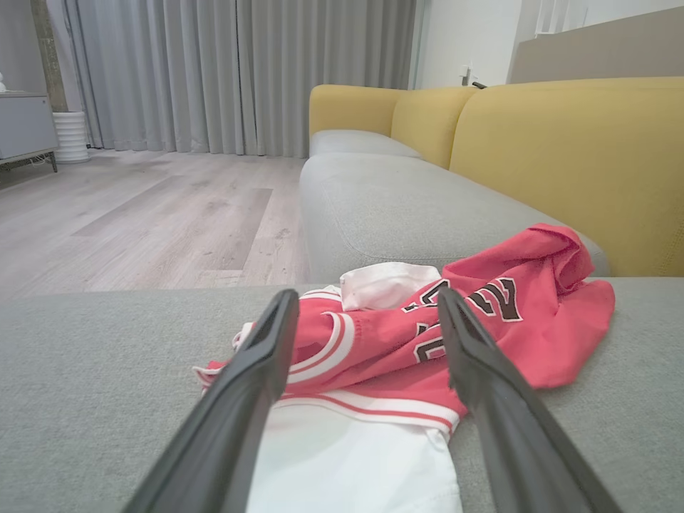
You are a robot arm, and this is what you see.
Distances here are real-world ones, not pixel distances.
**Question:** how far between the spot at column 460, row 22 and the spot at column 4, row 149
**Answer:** 9.1 feet.

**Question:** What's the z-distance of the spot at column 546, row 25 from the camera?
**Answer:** 5.1 feet.

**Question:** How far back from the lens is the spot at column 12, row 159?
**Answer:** 6.6 feet.

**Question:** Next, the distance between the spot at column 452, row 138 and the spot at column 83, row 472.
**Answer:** 5.5 feet.

